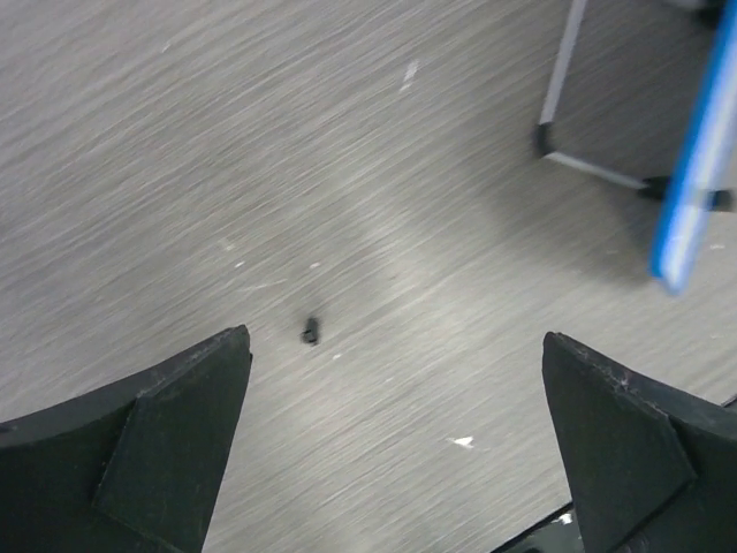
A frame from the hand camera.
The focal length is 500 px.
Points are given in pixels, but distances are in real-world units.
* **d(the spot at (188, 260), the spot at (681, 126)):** 40.3 cm.
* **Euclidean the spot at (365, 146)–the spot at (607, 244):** 21.0 cm.
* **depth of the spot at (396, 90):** 37.4 cm.
